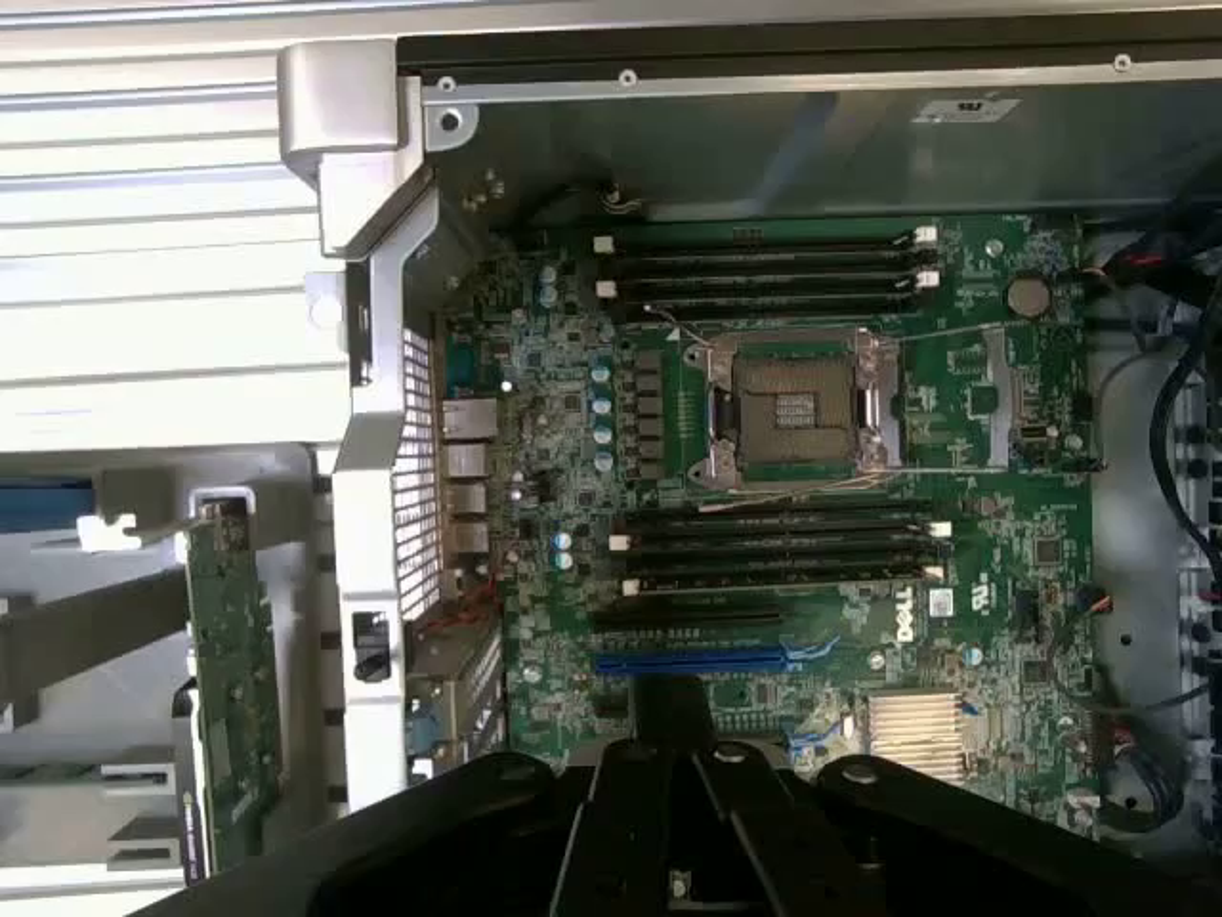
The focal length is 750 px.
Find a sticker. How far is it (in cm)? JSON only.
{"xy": [944, 109], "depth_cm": 24.6}
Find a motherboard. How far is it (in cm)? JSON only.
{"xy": [774, 459], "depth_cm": 35.4}
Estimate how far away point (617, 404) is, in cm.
35.6
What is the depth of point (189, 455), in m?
0.376
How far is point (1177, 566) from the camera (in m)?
0.371
